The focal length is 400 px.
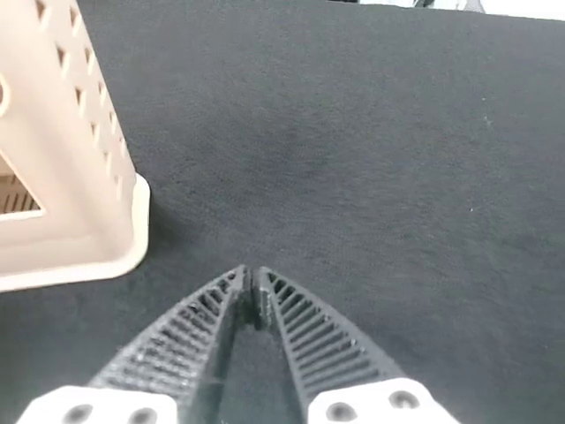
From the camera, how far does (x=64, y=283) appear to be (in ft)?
0.661

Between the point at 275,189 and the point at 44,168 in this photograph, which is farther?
the point at 275,189

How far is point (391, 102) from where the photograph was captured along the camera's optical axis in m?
0.291

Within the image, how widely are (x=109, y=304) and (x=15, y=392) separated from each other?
5.1 cm

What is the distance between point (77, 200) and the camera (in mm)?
153

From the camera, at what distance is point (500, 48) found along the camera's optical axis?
332mm

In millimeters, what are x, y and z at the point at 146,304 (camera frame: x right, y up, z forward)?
(-64, -47, 196)

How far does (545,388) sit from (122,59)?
1.117ft

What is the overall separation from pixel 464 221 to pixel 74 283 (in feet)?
0.697

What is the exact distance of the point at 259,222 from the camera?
226 mm

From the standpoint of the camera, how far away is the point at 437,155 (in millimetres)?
260

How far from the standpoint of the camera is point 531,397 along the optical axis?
0.570 feet

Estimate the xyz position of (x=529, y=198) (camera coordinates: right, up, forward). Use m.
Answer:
(0.150, 0.005, 0.240)

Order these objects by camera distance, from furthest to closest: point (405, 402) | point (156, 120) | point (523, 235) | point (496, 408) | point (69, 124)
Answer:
1. point (156, 120)
2. point (523, 235)
3. point (496, 408)
4. point (69, 124)
5. point (405, 402)

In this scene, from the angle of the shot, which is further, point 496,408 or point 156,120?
point 156,120

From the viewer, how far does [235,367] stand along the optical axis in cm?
18.1

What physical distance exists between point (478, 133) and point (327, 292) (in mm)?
162

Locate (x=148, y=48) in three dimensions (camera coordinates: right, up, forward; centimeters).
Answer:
(-10.4, 12.9, 32.6)

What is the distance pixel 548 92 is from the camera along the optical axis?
300mm

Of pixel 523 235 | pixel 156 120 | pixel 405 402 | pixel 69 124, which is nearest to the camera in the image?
pixel 405 402

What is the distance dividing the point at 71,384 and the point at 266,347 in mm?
85

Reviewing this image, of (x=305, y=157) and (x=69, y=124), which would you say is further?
(x=305, y=157)

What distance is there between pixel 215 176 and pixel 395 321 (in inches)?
5.18
